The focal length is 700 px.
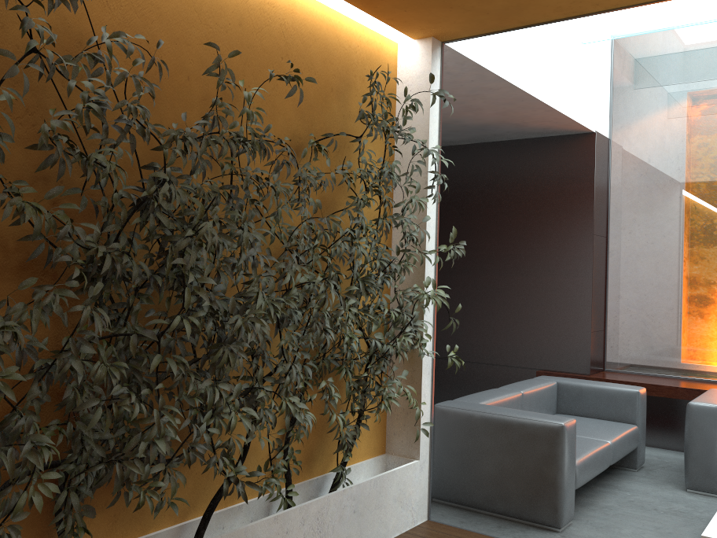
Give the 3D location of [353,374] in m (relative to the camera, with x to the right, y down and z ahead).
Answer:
(-0.03, 0.56, 3.75)

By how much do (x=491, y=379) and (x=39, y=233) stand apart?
5880mm

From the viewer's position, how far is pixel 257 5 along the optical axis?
3407 mm

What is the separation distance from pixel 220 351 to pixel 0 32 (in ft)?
4.40

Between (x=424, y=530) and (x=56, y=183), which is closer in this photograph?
(x=56, y=183)

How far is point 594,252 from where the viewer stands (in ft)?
22.6

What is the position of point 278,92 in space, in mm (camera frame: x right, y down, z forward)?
(-406, -899, 3543)

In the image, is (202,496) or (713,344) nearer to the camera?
(202,496)

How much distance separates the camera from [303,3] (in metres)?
3.68

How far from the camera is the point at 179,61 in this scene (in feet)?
9.95

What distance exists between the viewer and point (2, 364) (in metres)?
1.94

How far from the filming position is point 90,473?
2525 millimetres

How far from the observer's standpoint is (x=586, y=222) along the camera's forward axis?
688 centimetres

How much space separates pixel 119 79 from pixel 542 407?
14.7 feet

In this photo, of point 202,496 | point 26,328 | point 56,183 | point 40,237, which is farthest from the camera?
point 202,496

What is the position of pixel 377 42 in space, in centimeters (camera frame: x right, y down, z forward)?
(12, -138, 424)

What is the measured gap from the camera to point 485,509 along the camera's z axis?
14.8 feet

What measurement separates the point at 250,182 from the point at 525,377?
4992 mm

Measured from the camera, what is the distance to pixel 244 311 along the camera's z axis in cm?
313

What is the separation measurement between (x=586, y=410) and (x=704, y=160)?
9.17ft

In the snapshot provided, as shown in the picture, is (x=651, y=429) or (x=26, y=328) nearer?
(x=26, y=328)

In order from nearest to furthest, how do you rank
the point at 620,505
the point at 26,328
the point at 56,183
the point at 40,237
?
the point at 26,328 → the point at 40,237 → the point at 56,183 → the point at 620,505

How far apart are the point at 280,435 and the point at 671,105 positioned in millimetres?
5413
